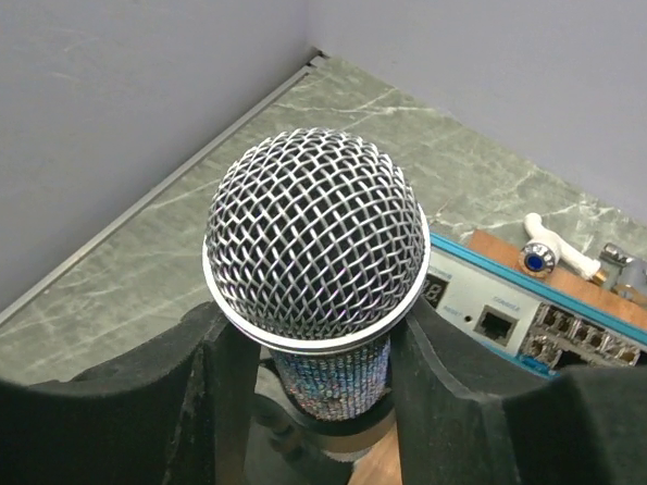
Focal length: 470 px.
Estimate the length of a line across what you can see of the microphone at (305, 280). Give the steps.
Actual span ≈ 5.0 cm
Endpoints: (242, 332), (413, 194)
Span in pixels = √((413 − 242)² + (332 − 194)²) = 220 px
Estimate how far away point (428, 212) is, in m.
0.58
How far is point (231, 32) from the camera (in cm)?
58.7
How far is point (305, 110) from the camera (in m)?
0.66
